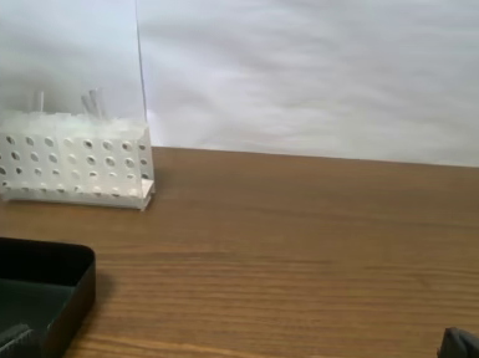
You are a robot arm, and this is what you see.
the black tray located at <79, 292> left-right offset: left by 124mm
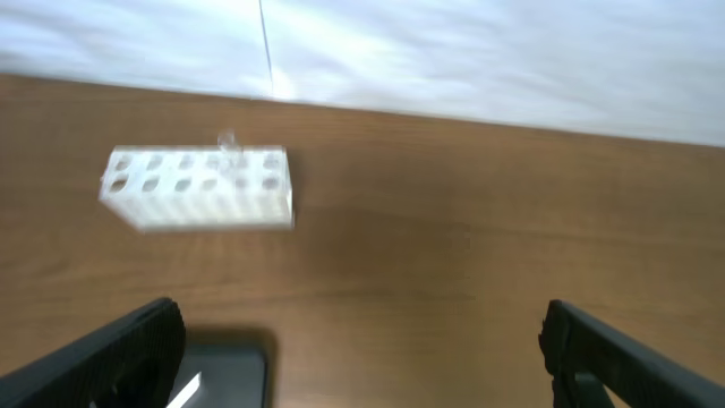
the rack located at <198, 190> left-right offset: left by 169mm
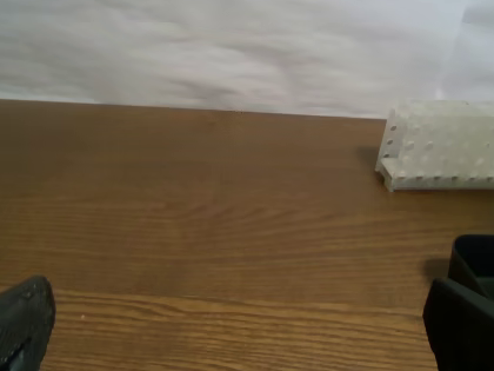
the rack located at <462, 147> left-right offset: right by 239mm
